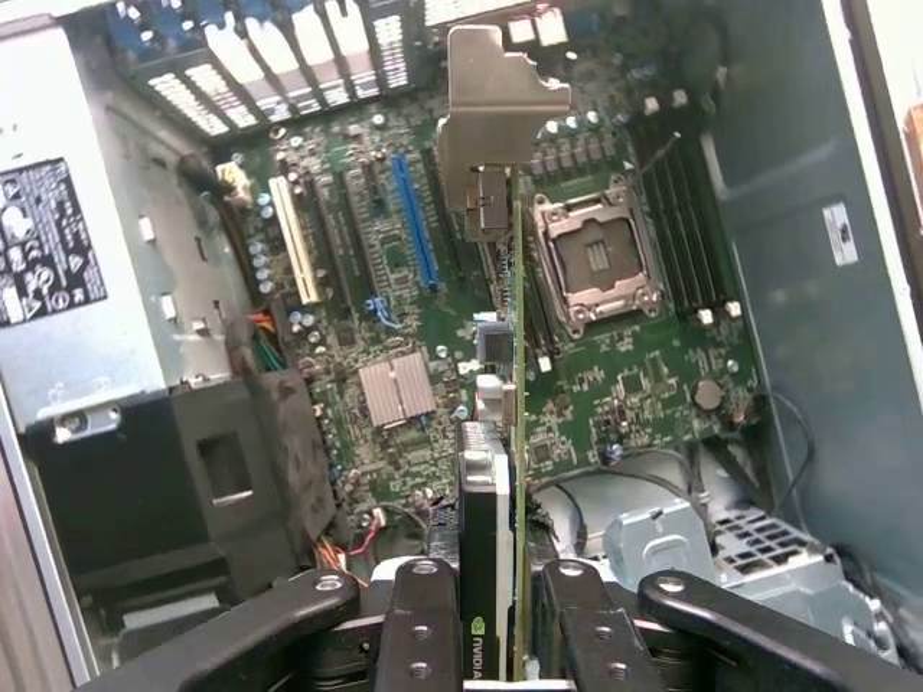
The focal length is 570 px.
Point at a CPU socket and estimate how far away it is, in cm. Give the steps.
Position in the image: (594, 241)
Endpoints: (579, 197), (614, 315)
Size in pixels = sqrt((614 - 579)**2 + (315 - 197)**2) = 123 px
Actual size ~ 8.5 cm
Depth = focal length * actual size / size in pixels = 570 * 8.5 / 123 = 39.4 cm
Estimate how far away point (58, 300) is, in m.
0.24
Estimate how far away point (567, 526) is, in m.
0.41
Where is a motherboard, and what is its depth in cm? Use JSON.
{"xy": [380, 291], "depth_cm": 39.2}
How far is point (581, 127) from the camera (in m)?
0.39
